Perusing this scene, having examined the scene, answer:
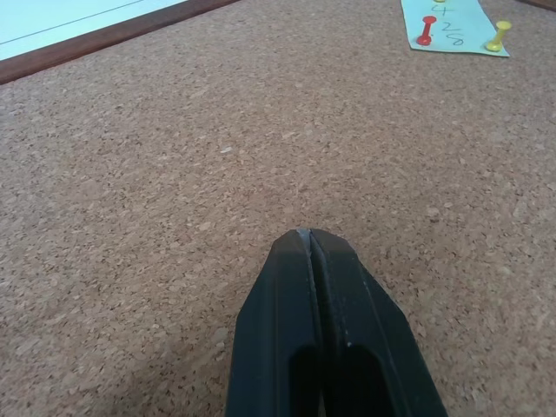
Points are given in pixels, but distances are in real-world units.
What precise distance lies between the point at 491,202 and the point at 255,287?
0.296ft

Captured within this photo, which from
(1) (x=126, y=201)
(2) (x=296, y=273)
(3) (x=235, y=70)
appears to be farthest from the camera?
(3) (x=235, y=70)

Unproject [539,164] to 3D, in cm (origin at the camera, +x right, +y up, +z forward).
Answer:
(10.0, 1.8, 12.9)

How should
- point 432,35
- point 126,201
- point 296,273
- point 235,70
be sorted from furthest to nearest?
point 432,35 → point 235,70 → point 126,201 → point 296,273

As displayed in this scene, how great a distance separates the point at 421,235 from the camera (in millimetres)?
110

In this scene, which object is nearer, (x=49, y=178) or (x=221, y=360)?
(x=221, y=360)

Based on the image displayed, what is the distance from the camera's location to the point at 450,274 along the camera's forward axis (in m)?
0.10

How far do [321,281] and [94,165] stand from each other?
0.321 feet

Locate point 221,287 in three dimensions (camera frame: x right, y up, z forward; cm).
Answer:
(-1.6, -2.2, 9.9)

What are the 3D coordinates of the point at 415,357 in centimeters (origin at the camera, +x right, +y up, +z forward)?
(2.5, -2.7, 6.2)

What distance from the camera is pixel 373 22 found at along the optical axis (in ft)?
0.65

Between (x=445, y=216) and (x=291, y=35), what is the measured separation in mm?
132

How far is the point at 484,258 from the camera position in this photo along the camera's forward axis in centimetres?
10.5

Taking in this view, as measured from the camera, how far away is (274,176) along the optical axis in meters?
0.12

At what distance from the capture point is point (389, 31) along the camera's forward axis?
0.19 m

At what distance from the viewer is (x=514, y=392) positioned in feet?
0.27

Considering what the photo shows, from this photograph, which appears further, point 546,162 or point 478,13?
point 478,13

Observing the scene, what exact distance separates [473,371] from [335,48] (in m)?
0.16

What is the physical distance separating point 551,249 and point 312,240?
0.259 ft

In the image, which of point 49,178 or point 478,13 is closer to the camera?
point 49,178

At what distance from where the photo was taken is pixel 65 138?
0.14m

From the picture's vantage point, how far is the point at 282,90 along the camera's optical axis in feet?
0.51

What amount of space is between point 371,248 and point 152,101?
0.369ft
